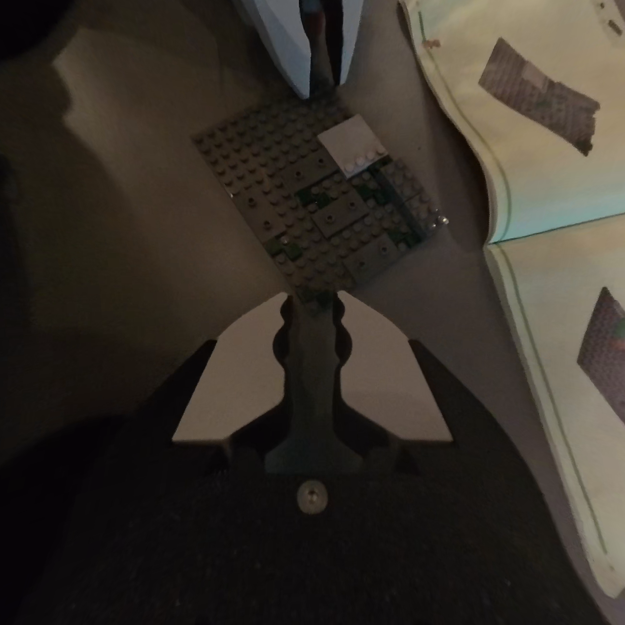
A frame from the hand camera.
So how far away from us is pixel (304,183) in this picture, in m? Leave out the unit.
0.156
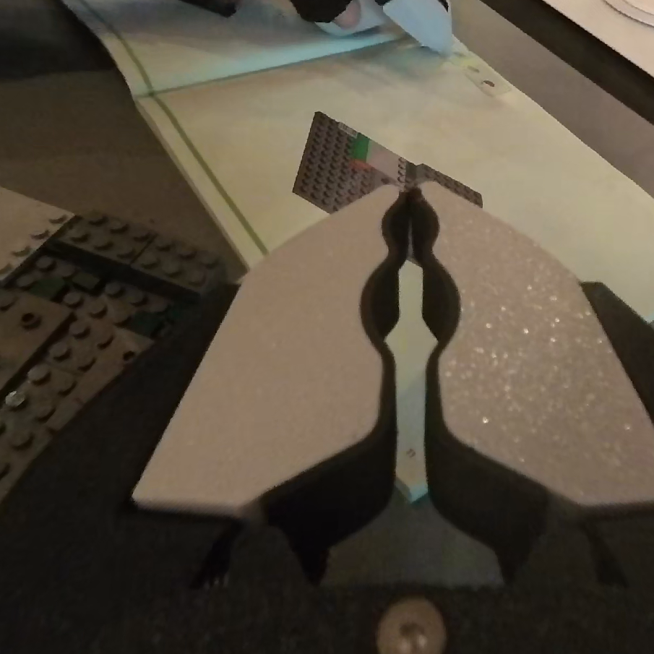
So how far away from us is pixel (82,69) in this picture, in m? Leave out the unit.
0.264
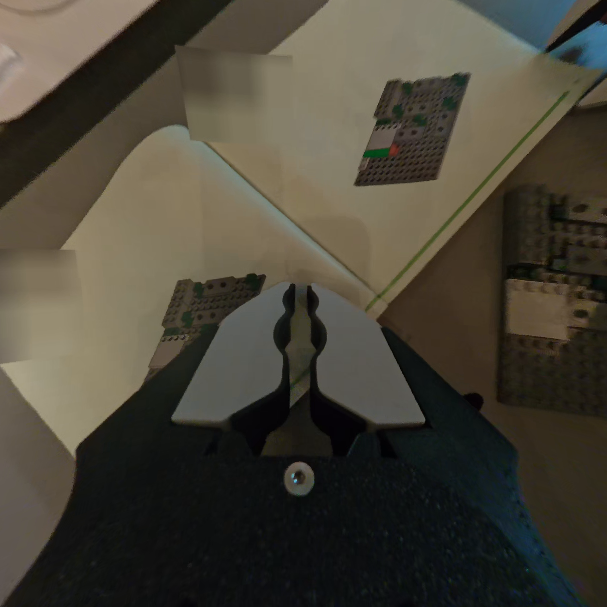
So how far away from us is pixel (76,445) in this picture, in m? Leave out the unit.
0.152
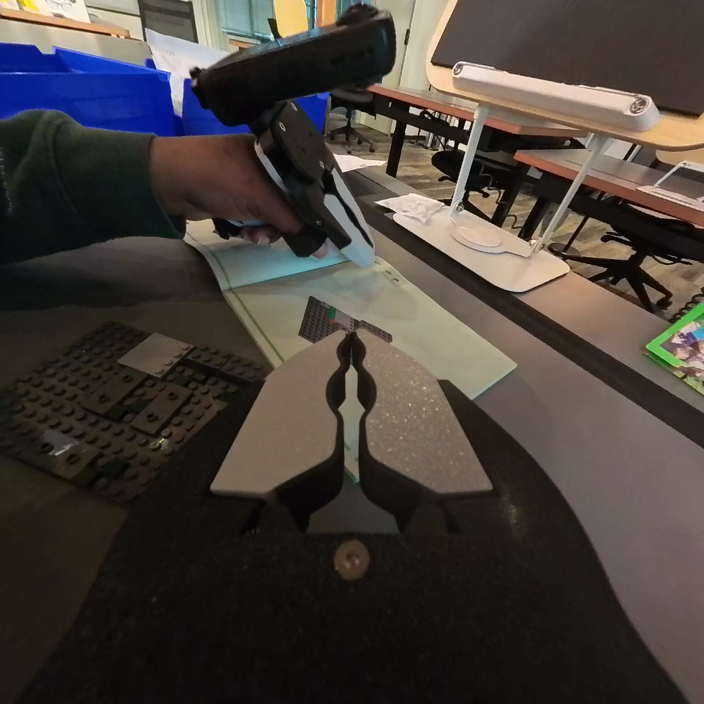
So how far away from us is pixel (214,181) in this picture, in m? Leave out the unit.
0.223
